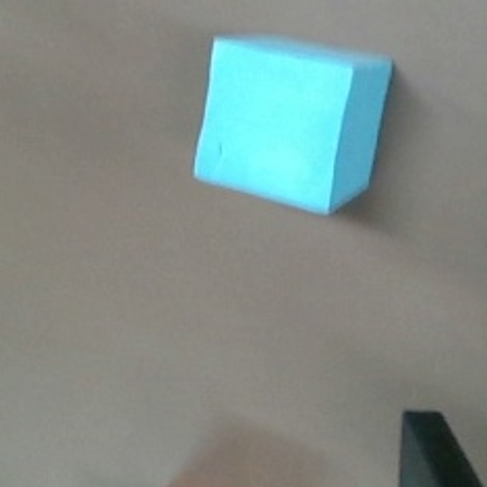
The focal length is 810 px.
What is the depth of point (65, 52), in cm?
43.4
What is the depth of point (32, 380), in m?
0.473
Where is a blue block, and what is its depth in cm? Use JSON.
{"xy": [291, 127], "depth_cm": 31.6}
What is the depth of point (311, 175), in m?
0.315
